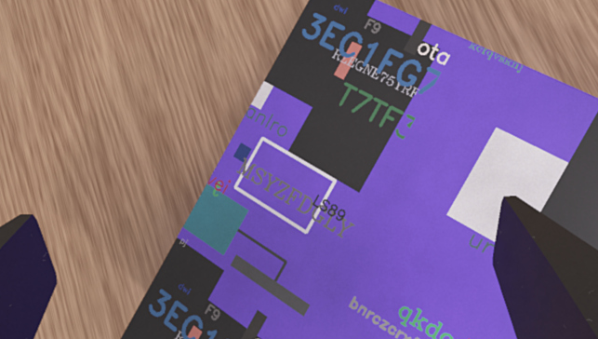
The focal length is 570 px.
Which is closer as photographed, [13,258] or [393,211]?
[13,258]

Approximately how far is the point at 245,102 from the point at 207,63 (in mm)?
40

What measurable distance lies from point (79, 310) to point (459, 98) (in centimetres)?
28.7

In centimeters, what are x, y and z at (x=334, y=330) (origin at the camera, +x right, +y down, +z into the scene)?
(1.6, 7.3, 26.0)

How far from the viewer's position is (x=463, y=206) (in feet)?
0.81

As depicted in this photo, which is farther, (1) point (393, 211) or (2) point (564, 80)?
(2) point (564, 80)

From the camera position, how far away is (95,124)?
409 millimetres

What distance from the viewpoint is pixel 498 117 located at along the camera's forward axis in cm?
24.6

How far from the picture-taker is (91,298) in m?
0.39

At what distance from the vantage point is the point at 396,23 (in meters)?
0.27

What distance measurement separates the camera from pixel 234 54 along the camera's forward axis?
14.82 inches

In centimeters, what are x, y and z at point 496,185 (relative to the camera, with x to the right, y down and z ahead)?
(8.5, 0.7, 24.3)

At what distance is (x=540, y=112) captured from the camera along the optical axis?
0.788ft

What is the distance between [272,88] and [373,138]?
58 mm

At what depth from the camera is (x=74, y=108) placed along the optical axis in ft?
1.37

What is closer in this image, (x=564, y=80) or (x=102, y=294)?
(x=564, y=80)

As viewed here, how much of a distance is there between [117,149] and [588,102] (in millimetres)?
296
